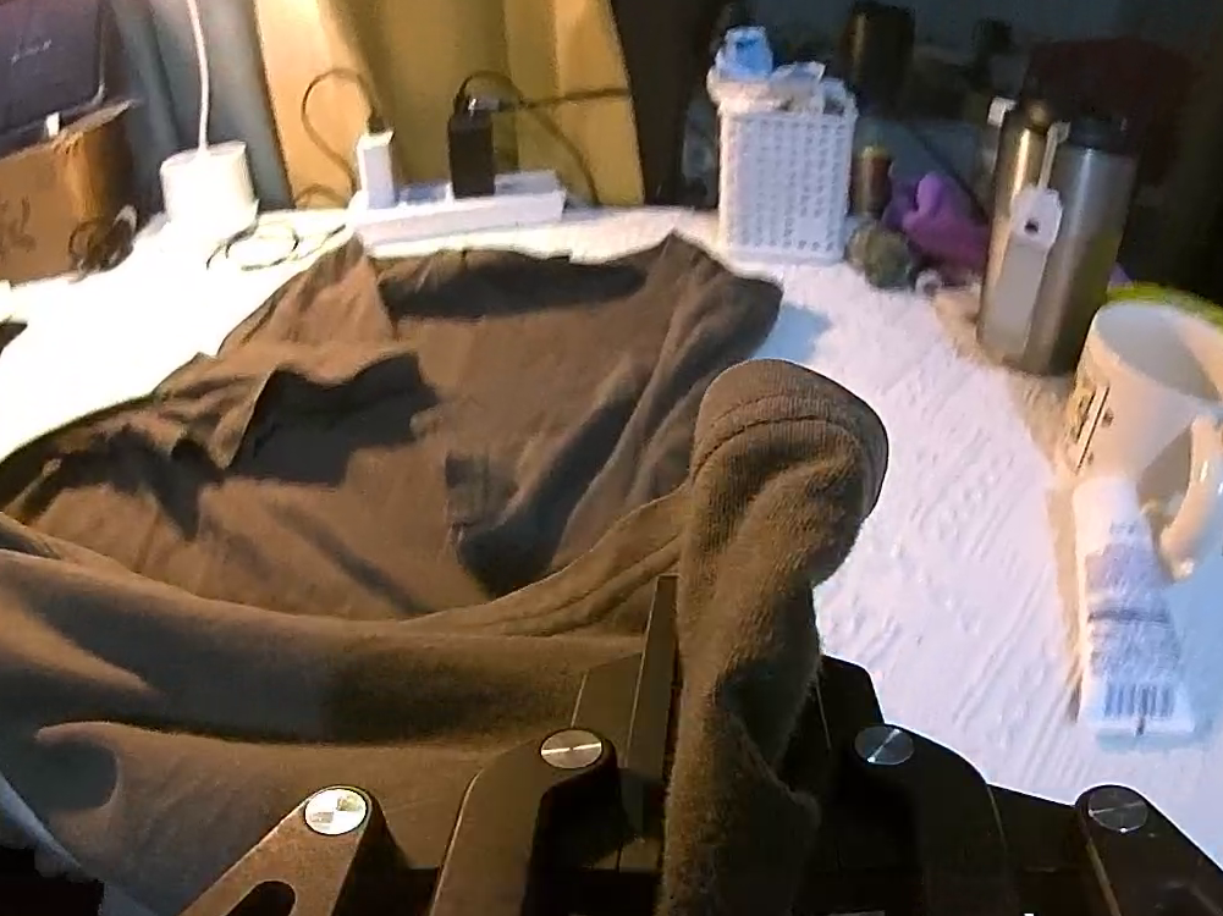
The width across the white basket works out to 9 cm.
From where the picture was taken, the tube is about 26 cm away.
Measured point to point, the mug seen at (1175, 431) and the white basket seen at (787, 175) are 34 cm apart.
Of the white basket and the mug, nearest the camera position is the mug.
